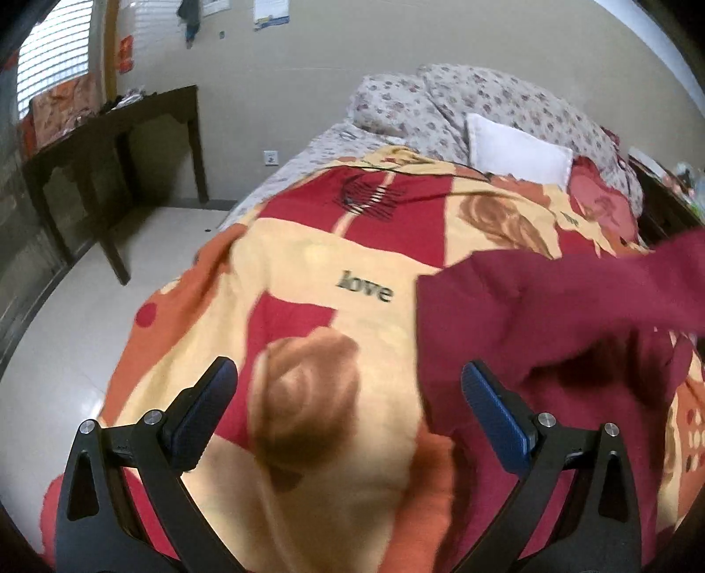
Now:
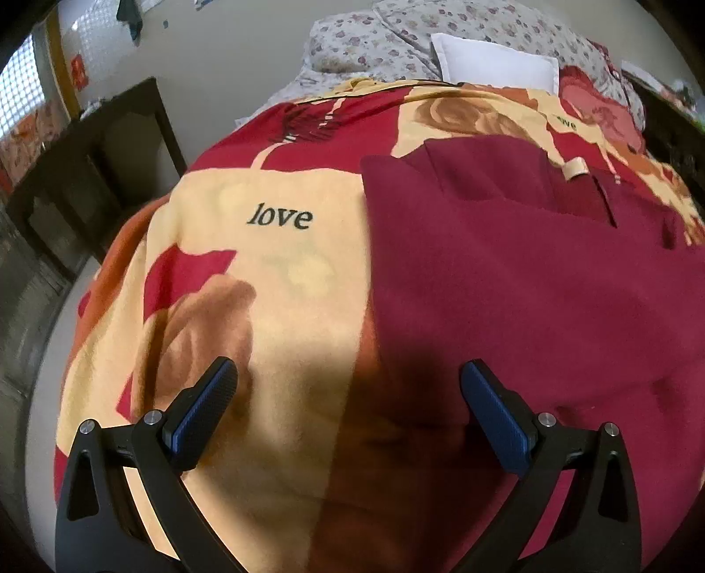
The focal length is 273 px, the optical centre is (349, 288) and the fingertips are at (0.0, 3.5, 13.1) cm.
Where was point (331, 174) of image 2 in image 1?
[404, 260]
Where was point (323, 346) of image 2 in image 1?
[408, 389]
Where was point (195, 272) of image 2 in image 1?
[295, 318]
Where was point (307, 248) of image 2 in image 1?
[392, 318]
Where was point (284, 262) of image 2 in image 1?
[376, 326]
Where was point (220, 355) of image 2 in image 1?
[334, 391]
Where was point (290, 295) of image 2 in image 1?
[385, 352]
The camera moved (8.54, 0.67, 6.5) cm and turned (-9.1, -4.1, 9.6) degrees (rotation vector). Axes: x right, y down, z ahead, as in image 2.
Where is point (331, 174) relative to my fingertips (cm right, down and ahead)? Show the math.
Same point in image 1: (404, 260)
Lens distortion: small
Corrected for the turn = (404, 260) rotated by (9.1, 4.1, -9.6) degrees = (417, 203)
Parallax in x = 417 - 331 = 86 px
Pixels from centre = 417 - 349 = 68 px
Depth = (focal length * move right - pixels from centre * move ahead) / parallax = (273 * 8.54 - 68 * 6.5) / 86 = (2331.42 - 442) / 86 = 1889.42 / 86 = 22.0 cm
Right of the camera ~ -1.5 cm
Down from the camera ~ -9.8 cm
From the fingertips = (right, down, depth) - fingertips = (-1.5, -9.8, 22.0) - (0.0, 3.5, 13.1) = (-1.5, -13.3, 8.9) cm
Would closing now pinch that exact spot? no
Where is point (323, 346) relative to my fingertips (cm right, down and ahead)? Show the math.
Same point in image 1: (408, 389)
Lens distortion: small
Corrected for the turn = (408, 389) rotated by (9.1, 4.1, -9.6) degrees = (438, 331)
Parallax in x = 438 - 323 = 115 px
Pixels from centre = 438 - 349 = 89 px
Depth = (focal length * move right - pixels from centre * move ahead) / parallax = (273 * 8.54 - 89 * 6.5) / 115 = (2331.42 - 578.5) / 115 = 1752.92 / 115 = 15.2 cm
Right of the camera = (x - centre x) * depth / focal length = (323 - 349) * 15.2 / 273 = -1.4 cm
Down from the camera = (y - centre y) * depth / focal length = (346 - 288) * 15.2 / 273 = 3.2 cm
From the fingertips = (right, down, depth) - fingertips = (-1.4, 3.2, 15.2) - (0.0, 3.5, 13.1) = (-1.4, -0.3, 2.1) cm
Would closing now pinch that exact spot? no
